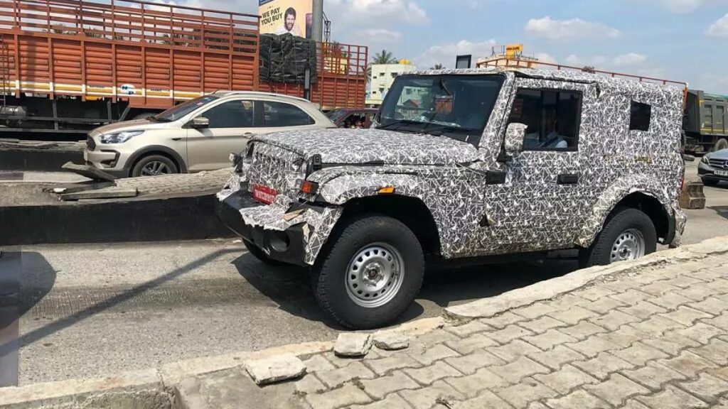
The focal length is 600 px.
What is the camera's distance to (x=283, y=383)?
3.16m

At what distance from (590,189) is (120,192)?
5267 mm

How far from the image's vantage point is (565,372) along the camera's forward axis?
134 inches

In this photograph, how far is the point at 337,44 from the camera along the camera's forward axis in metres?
19.0

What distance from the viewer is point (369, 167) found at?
4453 mm

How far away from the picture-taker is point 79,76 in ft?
47.1

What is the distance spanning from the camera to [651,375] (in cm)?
340

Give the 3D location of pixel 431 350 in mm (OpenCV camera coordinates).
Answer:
(410, 891, 3646)

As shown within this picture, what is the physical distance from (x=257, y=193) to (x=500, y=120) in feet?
7.16

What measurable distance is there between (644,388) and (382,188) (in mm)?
2111

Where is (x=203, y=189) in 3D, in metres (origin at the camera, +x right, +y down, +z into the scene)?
(-2.04, -0.19, 7.61)

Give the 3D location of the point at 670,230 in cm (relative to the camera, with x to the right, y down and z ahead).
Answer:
(324, 27, 632)

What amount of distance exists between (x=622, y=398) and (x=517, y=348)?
710mm

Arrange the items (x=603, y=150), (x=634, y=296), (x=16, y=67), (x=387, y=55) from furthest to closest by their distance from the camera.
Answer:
(x=387, y=55) > (x=16, y=67) > (x=603, y=150) > (x=634, y=296)

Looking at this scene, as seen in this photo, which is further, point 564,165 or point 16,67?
point 16,67

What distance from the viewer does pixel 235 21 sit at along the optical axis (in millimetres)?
15875

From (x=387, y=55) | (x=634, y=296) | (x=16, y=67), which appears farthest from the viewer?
(x=387, y=55)

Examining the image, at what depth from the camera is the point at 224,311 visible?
4.94m

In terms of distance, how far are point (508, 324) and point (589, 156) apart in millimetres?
2273

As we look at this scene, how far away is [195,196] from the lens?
7.21 m

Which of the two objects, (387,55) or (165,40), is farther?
(387,55)

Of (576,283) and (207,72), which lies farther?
(207,72)

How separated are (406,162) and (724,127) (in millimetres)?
31075
